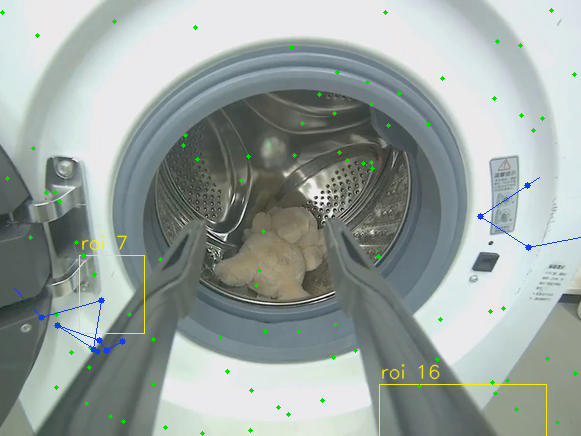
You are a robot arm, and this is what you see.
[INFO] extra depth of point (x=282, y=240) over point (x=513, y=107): 0.33 m
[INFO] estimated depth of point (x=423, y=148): 0.26 m
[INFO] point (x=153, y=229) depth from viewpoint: 0.30 m
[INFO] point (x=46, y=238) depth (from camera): 0.24 m
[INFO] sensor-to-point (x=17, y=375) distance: 0.23 m
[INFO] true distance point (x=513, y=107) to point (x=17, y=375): 0.47 m
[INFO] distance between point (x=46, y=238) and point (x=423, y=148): 0.33 m
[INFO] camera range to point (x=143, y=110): 0.22 m
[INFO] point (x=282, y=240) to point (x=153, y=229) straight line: 0.31 m
